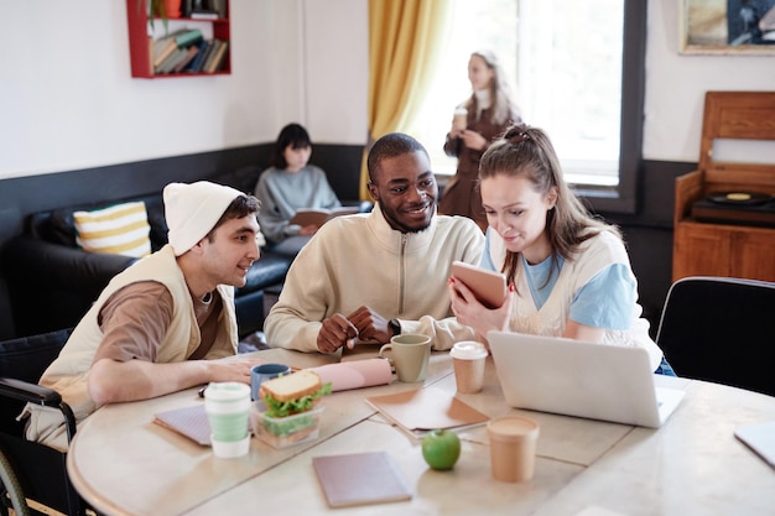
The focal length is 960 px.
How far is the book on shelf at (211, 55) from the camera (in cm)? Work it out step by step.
Edges: (217, 39), (203, 72)
True size ≈ 20.5 cm
Size in pixels = √((217 - 203)² + (72 - 39)²) = 36 px
Distance from the camera = focal length · true size / size in pixels = 960 · 20.5 / 36 = 546.7 cm
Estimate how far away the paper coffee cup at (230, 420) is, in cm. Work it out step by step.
Edges: (227, 381), (227, 458)
True size ≈ 14.2 cm
Size in pixels = 458 - 381 = 77 px
Distance from the camera = focal length · true size / size in pixels = 960 · 14.2 / 77 = 177.0 cm
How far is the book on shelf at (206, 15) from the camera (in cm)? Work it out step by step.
Edges: (190, 15), (219, 16)
True size ≈ 16.0 cm
Size in pixels = √((219 - 190)² + (16 - 15)²) = 29 px
Distance from the camera = focal length · true size / size in pixels = 960 · 16.0 / 29 = 529.7 cm
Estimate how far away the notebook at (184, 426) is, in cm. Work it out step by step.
Edges: (154, 422), (208, 422)
True size ≈ 11.0 cm
Size in pixels = 208 - 154 = 54 px
Distance from the camera = focal length · true size / size in pixels = 960 · 11.0 / 54 = 195.6 cm
